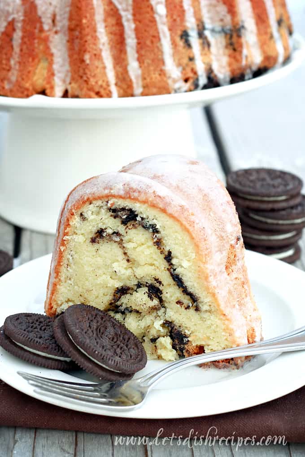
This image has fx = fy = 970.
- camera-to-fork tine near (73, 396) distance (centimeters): 42
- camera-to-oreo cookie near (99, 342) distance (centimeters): 44
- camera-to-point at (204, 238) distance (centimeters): 47
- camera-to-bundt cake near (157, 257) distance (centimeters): 48
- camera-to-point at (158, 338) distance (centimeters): 49
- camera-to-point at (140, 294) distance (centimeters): 49
